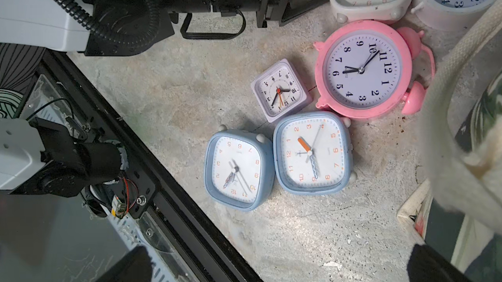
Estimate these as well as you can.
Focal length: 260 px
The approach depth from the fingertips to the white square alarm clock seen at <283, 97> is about 261 millimeters.
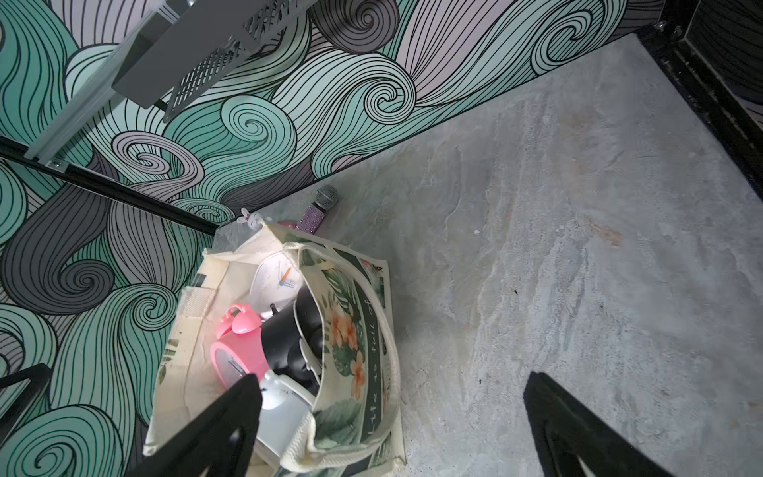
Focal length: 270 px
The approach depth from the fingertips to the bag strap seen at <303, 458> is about 49 millimeters.
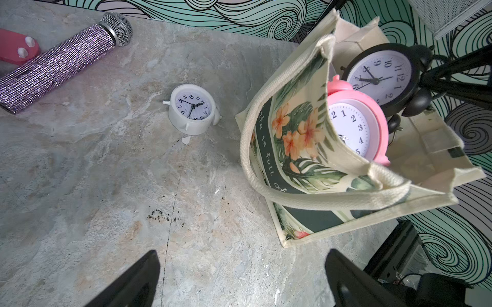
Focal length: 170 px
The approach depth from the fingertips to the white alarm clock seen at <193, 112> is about 269 millimeters.
